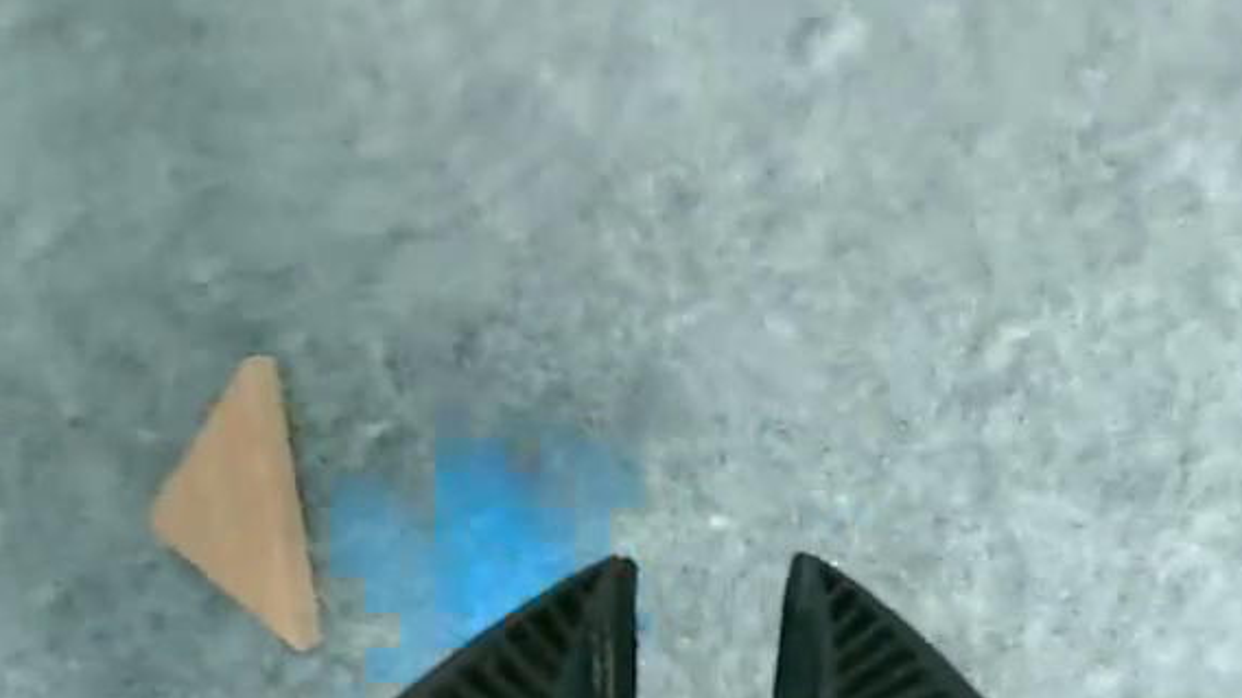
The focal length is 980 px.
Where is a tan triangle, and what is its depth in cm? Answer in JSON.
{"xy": [226, 510], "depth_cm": 16.4}
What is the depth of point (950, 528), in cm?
15.9
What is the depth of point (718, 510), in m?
0.163
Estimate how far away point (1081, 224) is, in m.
0.151
